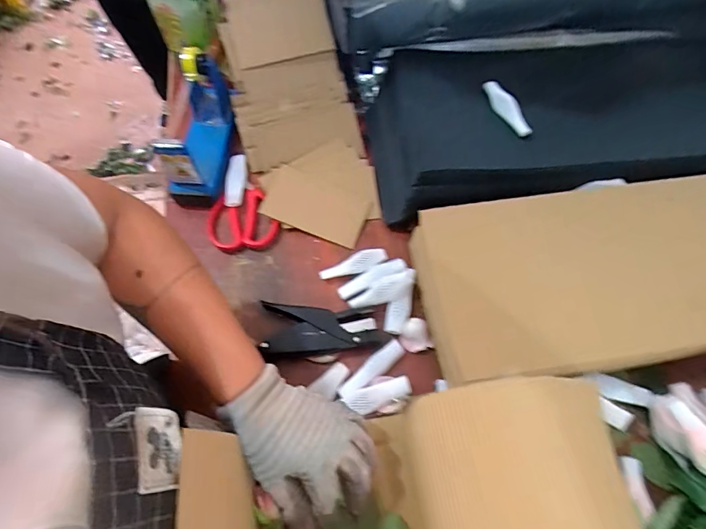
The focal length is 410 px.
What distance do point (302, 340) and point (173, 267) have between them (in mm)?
190

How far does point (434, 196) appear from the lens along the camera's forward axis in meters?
0.53

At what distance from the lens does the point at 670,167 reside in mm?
513

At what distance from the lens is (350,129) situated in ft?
1.97

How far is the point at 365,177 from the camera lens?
596mm

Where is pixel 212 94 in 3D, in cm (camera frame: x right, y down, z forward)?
(-21.6, -26.1, 62.9)

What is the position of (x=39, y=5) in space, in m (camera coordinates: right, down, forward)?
(-1.515, -1.255, 1.974)

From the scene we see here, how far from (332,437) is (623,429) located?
34.6 cm

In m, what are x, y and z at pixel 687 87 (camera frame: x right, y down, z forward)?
(0.458, -0.242, 0.558)

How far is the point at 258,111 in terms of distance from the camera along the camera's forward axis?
0.59 meters

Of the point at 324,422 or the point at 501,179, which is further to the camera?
the point at 501,179

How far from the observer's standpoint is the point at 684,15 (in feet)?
1.94

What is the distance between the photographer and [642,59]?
57.4 cm

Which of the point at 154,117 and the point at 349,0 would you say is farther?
the point at 154,117

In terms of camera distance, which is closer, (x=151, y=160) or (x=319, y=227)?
(x=319, y=227)

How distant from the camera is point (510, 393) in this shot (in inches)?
11.58

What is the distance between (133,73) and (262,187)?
5.224 ft

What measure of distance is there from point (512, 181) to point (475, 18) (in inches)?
8.95

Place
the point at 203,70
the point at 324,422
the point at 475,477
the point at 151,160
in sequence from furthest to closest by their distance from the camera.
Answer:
the point at 151,160
the point at 203,70
the point at 324,422
the point at 475,477

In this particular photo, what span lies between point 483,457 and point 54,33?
8.271 feet

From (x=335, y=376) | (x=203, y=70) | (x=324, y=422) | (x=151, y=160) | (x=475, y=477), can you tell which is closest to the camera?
(x=475, y=477)

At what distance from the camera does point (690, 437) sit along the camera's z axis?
394mm

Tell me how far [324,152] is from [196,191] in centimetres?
19.1
